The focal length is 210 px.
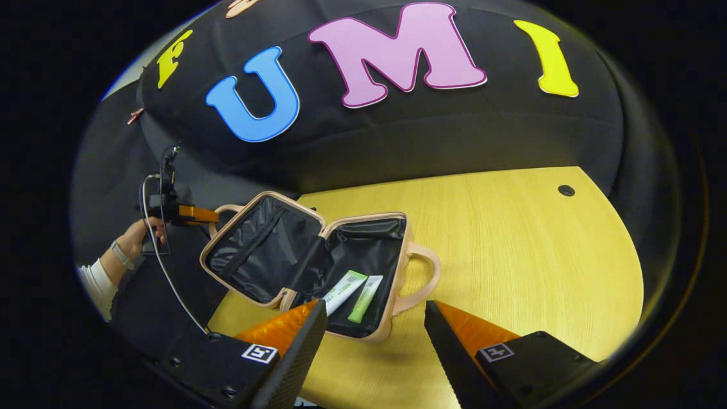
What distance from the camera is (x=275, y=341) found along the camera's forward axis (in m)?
0.076

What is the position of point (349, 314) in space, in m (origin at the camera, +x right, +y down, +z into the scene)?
(-0.028, 0.237, 0.338)

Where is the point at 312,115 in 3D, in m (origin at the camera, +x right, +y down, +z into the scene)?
(-0.139, -0.276, 0.492)

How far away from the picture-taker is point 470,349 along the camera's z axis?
2.51 inches

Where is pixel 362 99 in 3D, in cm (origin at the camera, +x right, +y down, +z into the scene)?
(-0.5, -29.7, 44.3)

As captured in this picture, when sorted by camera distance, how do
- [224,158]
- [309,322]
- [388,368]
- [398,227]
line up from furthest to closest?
[224,158]
[398,227]
[388,368]
[309,322]

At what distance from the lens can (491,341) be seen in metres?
0.066

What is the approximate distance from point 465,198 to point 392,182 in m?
0.267

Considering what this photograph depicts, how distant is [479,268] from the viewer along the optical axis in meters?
0.342

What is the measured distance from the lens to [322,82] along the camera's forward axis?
1.357 ft

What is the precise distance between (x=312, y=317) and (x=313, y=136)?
55.1 cm

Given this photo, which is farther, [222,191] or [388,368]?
[222,191]

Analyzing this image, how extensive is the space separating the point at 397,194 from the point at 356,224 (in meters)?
0.200

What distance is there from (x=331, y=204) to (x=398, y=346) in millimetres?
568

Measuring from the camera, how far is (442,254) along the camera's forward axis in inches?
16.10

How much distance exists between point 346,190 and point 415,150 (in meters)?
0.327

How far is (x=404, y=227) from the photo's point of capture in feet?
1.463

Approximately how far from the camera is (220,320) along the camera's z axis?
44.0 centimetres

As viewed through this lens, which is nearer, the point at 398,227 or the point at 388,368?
the point at 388,368

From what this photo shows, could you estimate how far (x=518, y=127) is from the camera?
39.8cm

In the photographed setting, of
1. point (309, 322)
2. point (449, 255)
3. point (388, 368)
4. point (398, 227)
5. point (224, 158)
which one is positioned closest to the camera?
point (309, 322)

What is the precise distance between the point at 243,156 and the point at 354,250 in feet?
1.779

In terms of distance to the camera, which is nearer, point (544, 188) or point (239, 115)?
point (544, 188)
